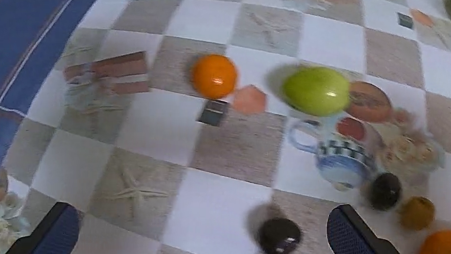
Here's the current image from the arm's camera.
1. Which edge of the image, left or right, should be trimmed inward to remove the orange @ (x=215, y=74) while keeping the green apple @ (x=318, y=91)?
left
2. Suppose the orange @ (x=215, y=74) and the green apple swapped spots. In the image, which side of the green apple would the orange @ (x=215, y=74) then be on: right or left?
right
